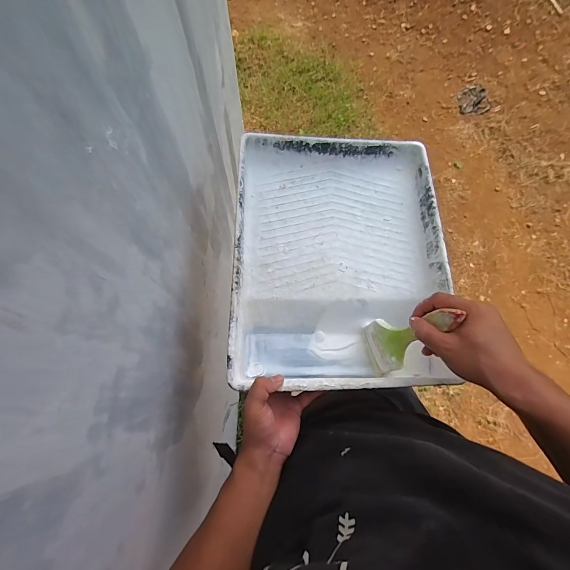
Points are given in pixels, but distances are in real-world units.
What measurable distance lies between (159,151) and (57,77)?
0.160 metres

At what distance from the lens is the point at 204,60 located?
51.4 centimetres

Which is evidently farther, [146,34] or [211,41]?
[211,41]

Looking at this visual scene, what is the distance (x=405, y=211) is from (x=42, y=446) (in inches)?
19.12

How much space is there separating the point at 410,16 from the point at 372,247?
2.124m

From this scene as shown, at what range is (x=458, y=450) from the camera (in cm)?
27.6

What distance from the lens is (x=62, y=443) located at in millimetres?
209

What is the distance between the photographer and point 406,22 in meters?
1.867

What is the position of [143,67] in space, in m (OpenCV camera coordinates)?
(-0.133, -0.204, 0.304)

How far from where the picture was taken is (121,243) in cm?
27.8

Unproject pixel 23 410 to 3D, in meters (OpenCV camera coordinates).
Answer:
(-0.142, 0.068, 0.177)

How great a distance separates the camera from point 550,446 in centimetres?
29.1

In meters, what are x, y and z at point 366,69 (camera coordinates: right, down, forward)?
(0.451, -1.186, 1.791)

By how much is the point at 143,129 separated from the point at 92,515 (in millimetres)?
334

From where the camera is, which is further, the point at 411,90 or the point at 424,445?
the point at 411,90

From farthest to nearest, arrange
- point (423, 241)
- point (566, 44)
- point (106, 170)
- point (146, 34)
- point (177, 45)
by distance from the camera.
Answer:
point (566, 44)
point (423, 241)
point (177, 45)
point (146, 34)
point (106, 170)

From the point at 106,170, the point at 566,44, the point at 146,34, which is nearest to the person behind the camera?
the point at 106,170

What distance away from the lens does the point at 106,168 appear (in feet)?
0.823

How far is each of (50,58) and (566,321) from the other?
6.112ft

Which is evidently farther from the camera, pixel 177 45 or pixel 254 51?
pixel 254 51

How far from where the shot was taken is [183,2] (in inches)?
16.19

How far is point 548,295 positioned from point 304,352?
4.994ft

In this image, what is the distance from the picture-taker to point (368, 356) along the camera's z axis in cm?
45.8
